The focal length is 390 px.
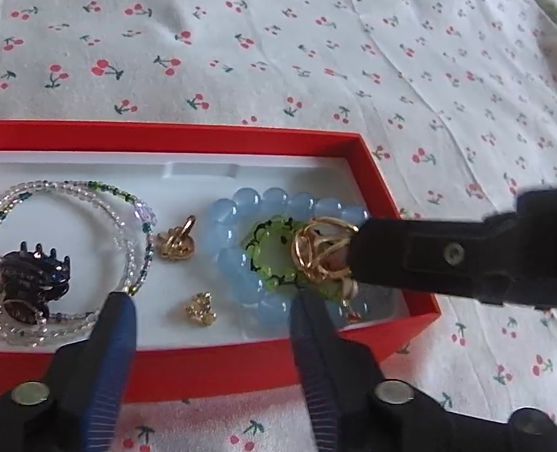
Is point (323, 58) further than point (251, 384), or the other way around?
point (323, 58)

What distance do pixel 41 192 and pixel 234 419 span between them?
11.4cm

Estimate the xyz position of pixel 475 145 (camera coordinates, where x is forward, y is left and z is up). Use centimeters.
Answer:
(31.8, -14.6, 5.5)

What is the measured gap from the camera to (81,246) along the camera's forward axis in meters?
0.156

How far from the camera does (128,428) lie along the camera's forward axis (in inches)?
6.09

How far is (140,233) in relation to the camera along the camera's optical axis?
0.166 metres

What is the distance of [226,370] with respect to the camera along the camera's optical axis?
0.151 meters

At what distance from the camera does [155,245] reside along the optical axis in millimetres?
167

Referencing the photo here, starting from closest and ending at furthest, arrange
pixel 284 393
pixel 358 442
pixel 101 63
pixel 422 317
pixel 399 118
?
1. pixel 358 442
2. pixel 422 317
3. pixel 284 393
4. pixel 101 63
5. pixel 399 118

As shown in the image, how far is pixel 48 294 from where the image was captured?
134 mm

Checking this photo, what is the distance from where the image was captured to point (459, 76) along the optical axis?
1.238 ft

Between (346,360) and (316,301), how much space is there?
0.071 ft

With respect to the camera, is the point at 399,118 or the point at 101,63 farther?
the point at 399,118

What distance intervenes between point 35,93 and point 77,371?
0.634 ft

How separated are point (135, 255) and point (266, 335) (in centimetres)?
5.4

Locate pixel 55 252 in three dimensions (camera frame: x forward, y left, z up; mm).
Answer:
(144, 74, -10)

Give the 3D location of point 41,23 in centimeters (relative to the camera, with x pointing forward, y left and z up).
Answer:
(25.4, 15.3, 13.0)

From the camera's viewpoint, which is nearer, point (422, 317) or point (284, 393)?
point (422, 317)

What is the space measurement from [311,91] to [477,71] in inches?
8.07

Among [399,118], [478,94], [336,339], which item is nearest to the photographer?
[336,339]

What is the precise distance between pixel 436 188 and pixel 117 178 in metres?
0.196

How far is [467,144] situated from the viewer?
0.314m

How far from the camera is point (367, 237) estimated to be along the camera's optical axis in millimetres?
129
